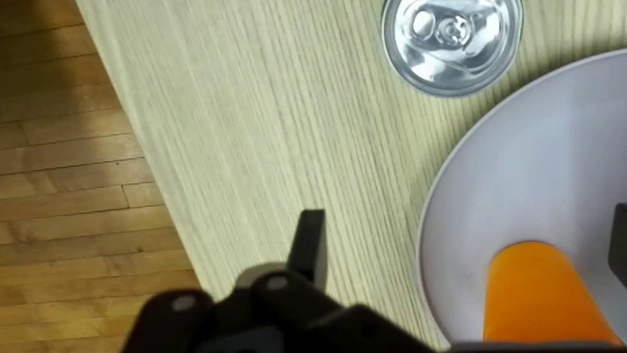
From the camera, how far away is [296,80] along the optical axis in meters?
0.340

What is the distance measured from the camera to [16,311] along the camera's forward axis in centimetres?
154.8

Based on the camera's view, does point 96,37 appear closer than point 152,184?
Yes

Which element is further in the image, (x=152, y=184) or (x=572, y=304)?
(x=152, y=184)

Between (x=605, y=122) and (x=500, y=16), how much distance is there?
0.339ft

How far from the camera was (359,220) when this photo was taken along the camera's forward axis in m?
0.367

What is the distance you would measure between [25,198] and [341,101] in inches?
50.41

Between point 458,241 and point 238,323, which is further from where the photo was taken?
point 458,241

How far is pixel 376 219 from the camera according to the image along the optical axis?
364mm

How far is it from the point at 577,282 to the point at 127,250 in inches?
49.89

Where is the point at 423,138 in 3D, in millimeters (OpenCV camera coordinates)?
(71, -24, 337)

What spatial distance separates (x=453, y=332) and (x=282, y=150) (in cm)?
17.5

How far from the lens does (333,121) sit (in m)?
0.345

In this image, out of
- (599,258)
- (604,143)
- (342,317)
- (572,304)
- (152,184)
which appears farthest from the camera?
(152,184)

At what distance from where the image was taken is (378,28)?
0.317 metres

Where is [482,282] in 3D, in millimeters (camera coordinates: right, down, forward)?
(115, 72, 353)

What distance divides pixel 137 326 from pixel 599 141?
292 millimetres

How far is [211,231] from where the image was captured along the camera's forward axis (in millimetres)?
397

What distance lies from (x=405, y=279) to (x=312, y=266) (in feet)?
0.855

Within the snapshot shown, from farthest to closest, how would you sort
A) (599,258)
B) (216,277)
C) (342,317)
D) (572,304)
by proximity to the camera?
(216,277) > (599,258) > (572,304) > (342,317)

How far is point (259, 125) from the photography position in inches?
14.09

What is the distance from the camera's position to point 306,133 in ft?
1.156

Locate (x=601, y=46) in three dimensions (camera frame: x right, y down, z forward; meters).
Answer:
(0.166, -0.075, 0.293)
